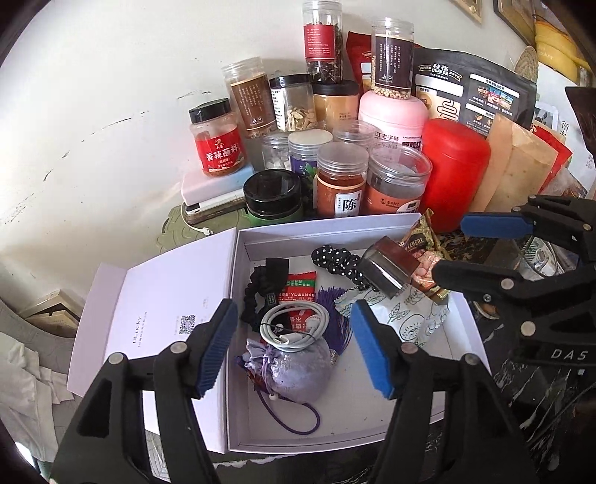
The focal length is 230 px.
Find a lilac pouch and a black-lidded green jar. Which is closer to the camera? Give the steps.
Lilac pouch: at (298, 375), depth ≈ 16.1 cm
Black-lidded green jar: at (272, 192), depth ≈ 26.9 cm
Comparison: 16.1 < 26.9
Answer: lilac pouch
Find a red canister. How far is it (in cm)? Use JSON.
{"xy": [458, 152], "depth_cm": 21.2}
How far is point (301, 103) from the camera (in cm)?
27.8
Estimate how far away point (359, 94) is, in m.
0.296
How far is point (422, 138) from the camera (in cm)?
26.2
